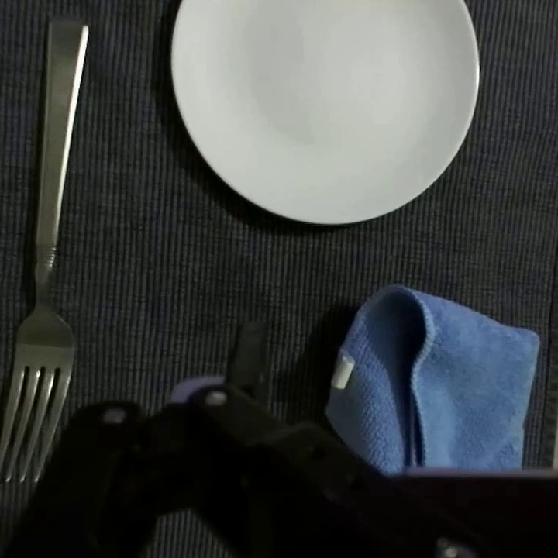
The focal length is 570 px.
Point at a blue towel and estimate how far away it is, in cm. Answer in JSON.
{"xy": [428, 405], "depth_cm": 24.0}
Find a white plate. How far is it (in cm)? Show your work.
Location: (325, 84)
Endpoints: (180, 111), (473, 111)
Apparent size = 473 - 180 = 293 px
Physical size ≈ 13.5 cm
Depth = focal length · physical size / apparent size = 570 · 13.5 / 293 = 26.3 cm
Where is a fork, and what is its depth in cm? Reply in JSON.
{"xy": [46, 339], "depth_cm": 25.6}
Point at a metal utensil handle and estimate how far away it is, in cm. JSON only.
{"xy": [67, 32], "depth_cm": 24.9}
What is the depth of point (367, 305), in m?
0.25
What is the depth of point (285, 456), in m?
0.09
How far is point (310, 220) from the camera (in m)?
0.26
